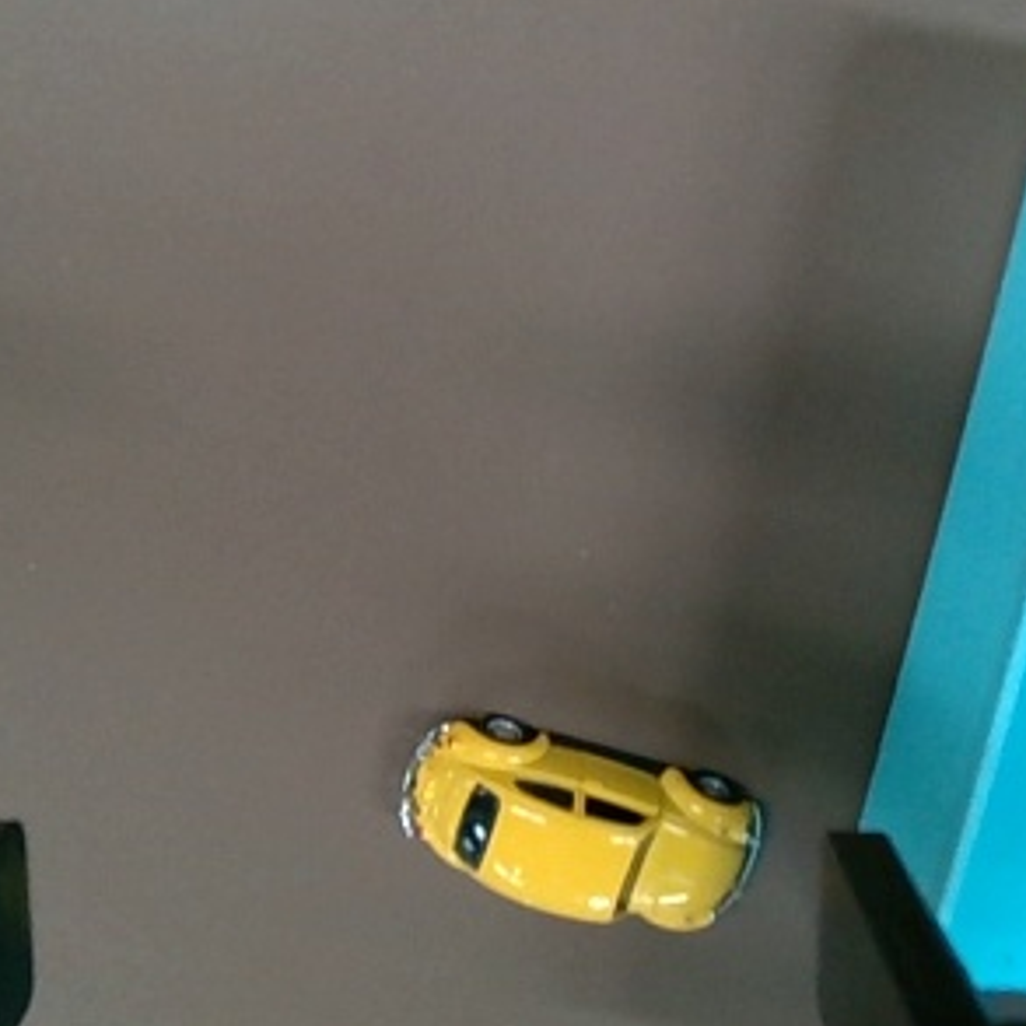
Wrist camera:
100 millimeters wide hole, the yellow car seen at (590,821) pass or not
yes
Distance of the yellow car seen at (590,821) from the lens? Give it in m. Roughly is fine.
Estimated at 0.40 meters.
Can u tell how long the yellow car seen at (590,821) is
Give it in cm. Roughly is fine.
Estimated 11 centimeters.
